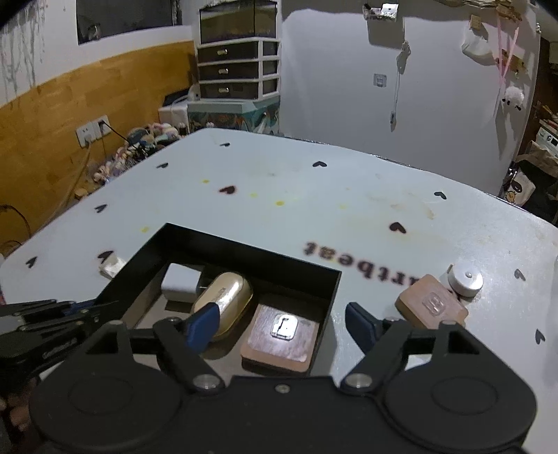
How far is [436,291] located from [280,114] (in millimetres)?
1147

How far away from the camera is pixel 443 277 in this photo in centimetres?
28.9

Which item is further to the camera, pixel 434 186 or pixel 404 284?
pixel 434 186

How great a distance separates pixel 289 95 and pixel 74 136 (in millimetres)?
986

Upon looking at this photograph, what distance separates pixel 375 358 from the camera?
6.6 centimetres

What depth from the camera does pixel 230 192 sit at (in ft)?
1.407

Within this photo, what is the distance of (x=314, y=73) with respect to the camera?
3.176 ft

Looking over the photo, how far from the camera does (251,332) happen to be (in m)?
0.226

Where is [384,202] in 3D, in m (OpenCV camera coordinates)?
(0.167, -0.066, 0.410)

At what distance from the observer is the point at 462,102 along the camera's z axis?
0.734 metres

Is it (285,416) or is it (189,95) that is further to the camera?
(189,95)

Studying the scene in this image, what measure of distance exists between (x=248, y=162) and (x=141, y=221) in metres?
0.247

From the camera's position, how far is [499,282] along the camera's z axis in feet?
0.899

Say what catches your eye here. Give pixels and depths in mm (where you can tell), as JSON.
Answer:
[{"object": "white charger block", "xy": [181, 283], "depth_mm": 251}, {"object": "black box", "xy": [244, 249], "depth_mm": 241}, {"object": "clear hook", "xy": [282, 331]}, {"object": "gold earbud case", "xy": [226, 297], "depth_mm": 227}, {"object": "silver round cap", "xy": [465, 279], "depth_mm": 265}]

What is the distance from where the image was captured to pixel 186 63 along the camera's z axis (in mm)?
1094

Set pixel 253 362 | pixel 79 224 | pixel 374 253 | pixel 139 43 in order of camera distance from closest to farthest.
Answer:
pixel 253 362
pixel 374 253
pixel 79 224
pixel 139 43

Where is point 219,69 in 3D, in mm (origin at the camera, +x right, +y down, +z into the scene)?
(-278, -733, 905)

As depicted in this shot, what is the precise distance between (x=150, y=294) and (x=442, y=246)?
0.390 metres
